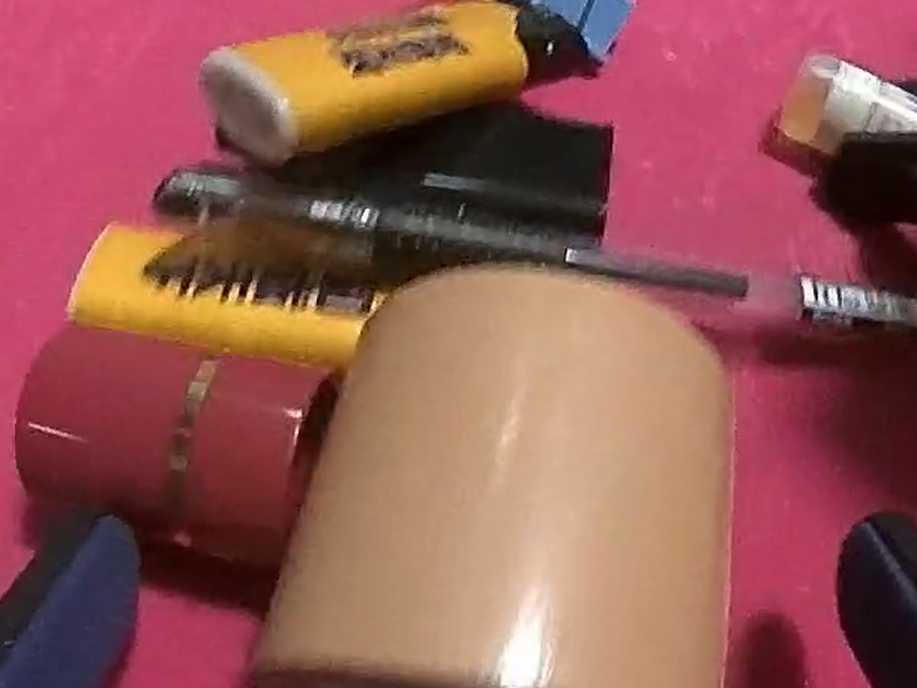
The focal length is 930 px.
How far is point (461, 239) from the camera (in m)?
0.139
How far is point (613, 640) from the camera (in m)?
0.079
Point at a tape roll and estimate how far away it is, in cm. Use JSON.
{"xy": [509, 555], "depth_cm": 8.2}
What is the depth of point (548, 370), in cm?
9.5
